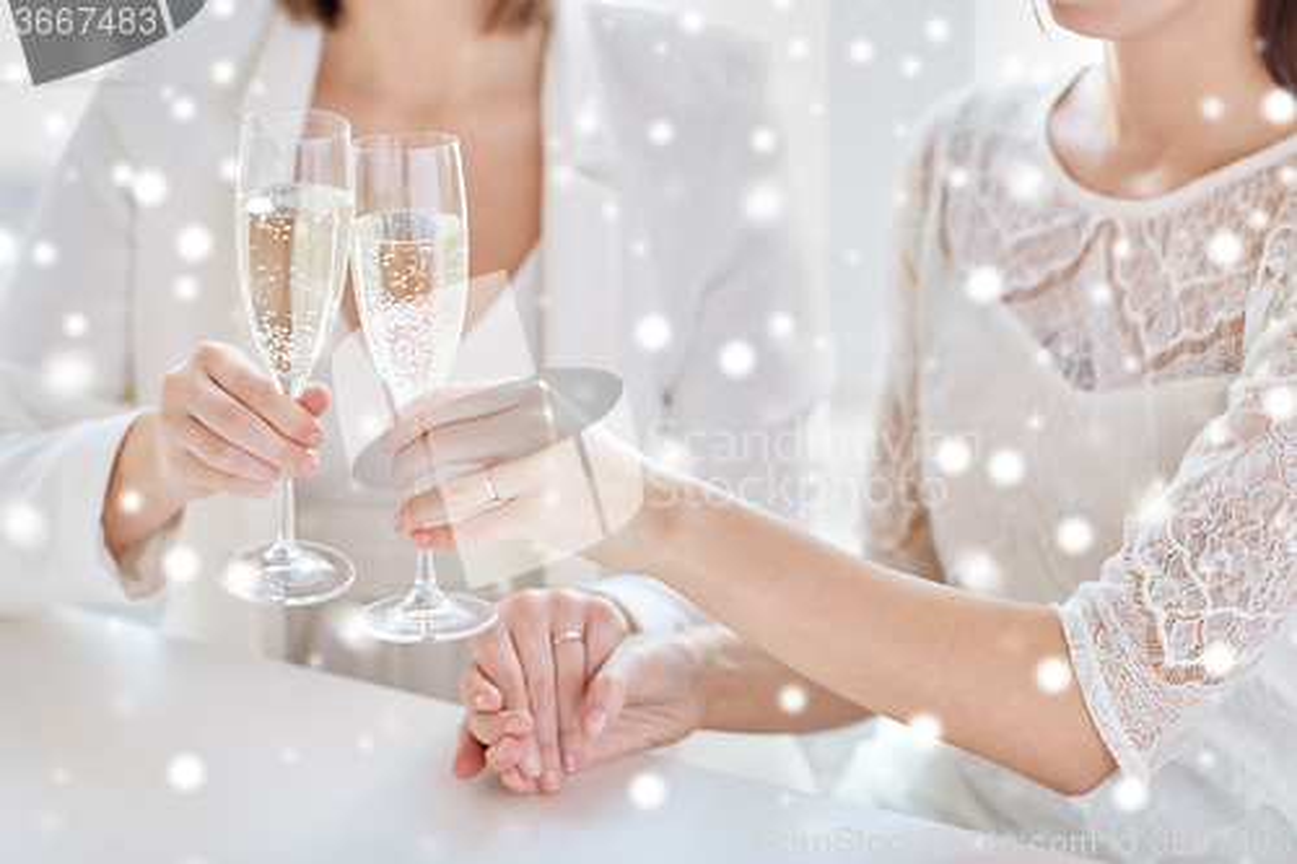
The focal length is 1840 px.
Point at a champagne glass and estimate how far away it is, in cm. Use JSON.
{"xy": [416, 325], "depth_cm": 80.9}
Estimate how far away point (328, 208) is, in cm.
80.1
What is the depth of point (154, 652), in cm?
99.4
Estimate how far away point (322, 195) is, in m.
0.800
